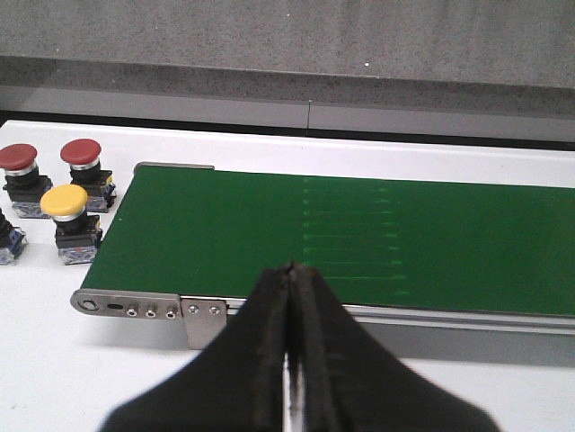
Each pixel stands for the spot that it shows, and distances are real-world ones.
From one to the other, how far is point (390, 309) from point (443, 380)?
8.8cm

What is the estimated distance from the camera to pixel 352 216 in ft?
1.308

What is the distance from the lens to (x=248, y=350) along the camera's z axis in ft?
0.256

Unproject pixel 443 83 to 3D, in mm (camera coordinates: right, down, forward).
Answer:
(189, -138, 541)

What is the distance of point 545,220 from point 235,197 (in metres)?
0.282

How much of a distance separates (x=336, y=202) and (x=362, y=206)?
0.024m

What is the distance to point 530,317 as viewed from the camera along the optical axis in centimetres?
32.8

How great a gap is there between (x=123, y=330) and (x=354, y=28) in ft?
1.680

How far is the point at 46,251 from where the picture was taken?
441 mm

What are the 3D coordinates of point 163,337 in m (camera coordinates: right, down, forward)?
(-0.107, 0.121, 0.378)

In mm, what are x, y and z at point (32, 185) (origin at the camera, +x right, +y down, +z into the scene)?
(-259, -10, 451)

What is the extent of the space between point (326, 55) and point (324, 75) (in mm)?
52

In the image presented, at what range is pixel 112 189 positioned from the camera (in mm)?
489

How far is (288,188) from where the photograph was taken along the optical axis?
0.424 m

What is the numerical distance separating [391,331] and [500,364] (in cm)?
9.1

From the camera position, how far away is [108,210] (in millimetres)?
487

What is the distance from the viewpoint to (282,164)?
22.13 inches

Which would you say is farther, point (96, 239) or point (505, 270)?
point (96, 239)

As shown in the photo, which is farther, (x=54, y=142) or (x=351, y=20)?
(x=351, y=20)

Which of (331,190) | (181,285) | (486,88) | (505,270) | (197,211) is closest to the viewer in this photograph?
(181,285)

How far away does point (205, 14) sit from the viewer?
0.667 meters

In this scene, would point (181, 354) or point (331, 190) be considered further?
point (331, 190)

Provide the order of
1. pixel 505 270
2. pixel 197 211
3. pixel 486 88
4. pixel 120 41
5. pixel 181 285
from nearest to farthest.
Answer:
pixel 181 285 < pixel 505 270 < pixel 197 211 < pixel 486 88 < pixel 120 41
